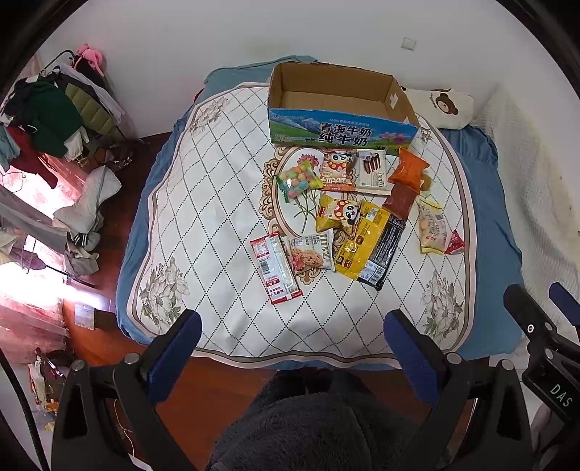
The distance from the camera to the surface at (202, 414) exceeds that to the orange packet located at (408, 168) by fifty centimetres.
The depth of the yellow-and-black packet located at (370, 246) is thirty-six centimetres.
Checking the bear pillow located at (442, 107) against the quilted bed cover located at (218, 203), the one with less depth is the quilted bed cover.
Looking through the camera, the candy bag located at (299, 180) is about forty centimetres away.
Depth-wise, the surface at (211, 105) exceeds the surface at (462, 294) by fifteen centimetres.
